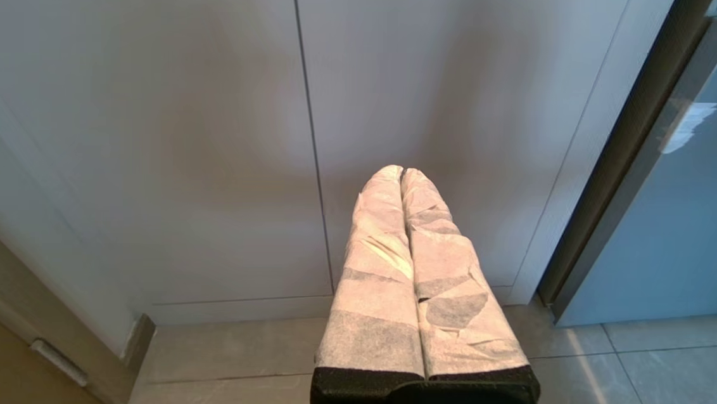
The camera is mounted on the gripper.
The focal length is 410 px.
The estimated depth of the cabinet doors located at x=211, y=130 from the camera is 698 millimeters.
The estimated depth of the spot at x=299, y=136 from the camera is 718 millimeters.
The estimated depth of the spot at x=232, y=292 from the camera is 1040 millimeters.
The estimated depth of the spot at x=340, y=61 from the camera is 627 millimeters.
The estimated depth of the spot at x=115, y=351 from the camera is 955 millimeters.
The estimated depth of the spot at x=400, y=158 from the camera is 757 millimeters.
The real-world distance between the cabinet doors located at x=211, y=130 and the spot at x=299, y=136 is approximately 145 millimeters.
